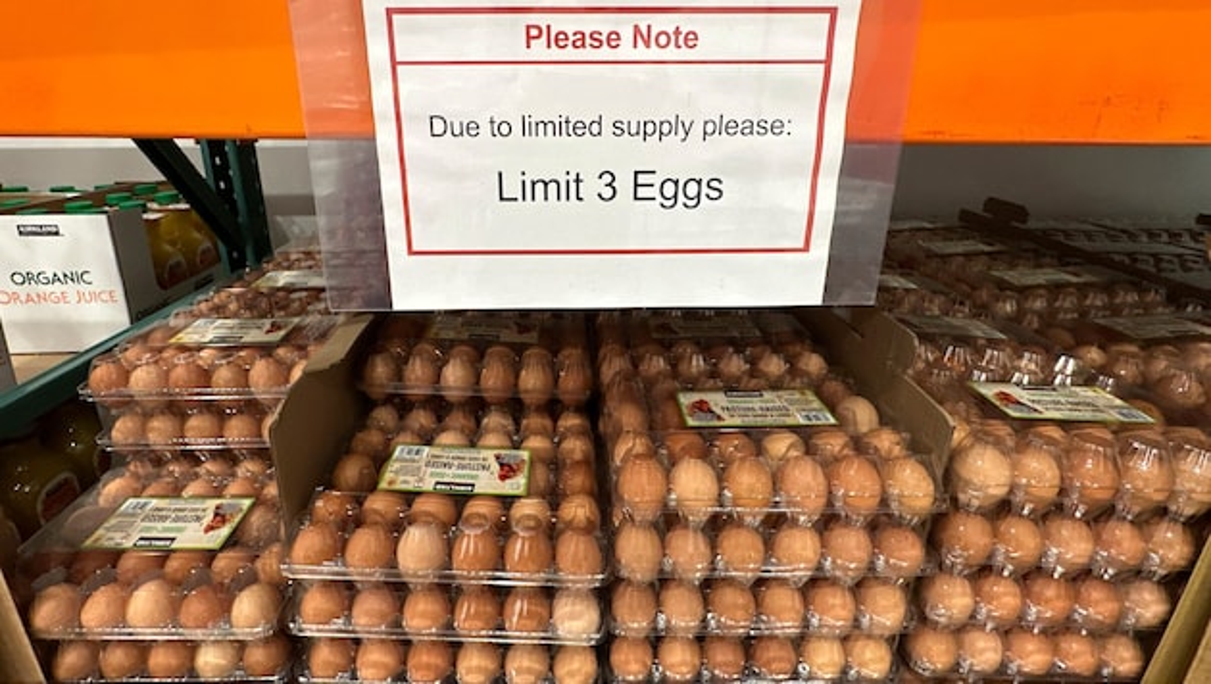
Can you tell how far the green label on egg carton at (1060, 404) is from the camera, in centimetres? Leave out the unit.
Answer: 92.1
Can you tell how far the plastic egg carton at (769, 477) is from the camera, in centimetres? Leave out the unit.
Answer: 82.4
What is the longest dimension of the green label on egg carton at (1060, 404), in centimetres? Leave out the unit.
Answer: 17.5
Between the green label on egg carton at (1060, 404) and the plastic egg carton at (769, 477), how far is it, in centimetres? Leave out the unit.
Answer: 31.0
